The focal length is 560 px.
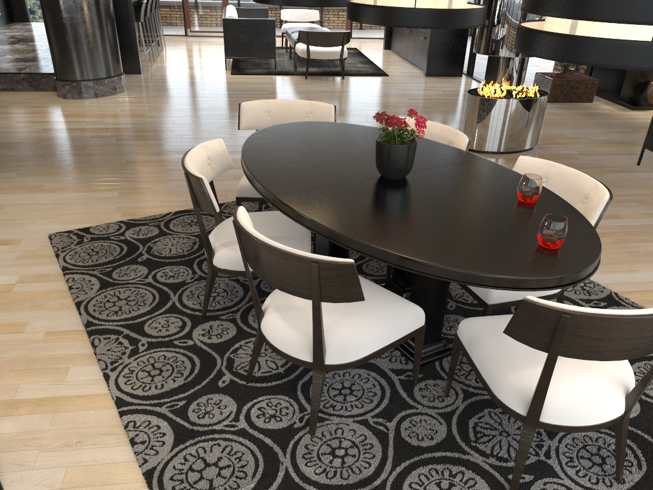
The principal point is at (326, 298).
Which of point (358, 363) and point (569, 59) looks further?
point (358, 363)

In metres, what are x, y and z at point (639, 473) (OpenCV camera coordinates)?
(1.17, 0.65, 2.10)

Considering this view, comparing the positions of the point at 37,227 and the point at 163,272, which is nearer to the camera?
the point at 163,272

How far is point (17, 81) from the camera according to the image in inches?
285

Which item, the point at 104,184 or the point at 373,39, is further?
the point at 373,39

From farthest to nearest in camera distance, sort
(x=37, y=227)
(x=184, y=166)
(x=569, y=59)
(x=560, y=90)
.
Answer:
(x=560, y=90) → (x=37, y=227) → (x=184, y=166) → (x=569, y=59)

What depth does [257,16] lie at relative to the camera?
10439 millimetres

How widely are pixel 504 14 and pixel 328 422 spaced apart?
4.26 m

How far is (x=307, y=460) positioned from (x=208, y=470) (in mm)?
365

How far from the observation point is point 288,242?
2714 mm

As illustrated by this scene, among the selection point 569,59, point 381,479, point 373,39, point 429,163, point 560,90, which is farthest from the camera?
point 373,39

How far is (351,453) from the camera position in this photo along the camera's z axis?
2.15m

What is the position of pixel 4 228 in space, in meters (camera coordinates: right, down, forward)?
(-2.16, -0.48, 3.78)

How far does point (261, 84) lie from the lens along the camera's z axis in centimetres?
813

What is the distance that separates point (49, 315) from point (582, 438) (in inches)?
102

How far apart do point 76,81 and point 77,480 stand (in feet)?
20.6

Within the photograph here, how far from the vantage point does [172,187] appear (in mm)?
4509

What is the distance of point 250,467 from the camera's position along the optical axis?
6.81ft

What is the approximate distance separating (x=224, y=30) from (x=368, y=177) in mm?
7338

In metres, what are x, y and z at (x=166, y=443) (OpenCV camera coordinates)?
(-0.61, 0.55, 2.16)

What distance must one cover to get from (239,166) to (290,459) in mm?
3448

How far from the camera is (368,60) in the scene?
10211 mm

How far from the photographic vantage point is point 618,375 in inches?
76.9
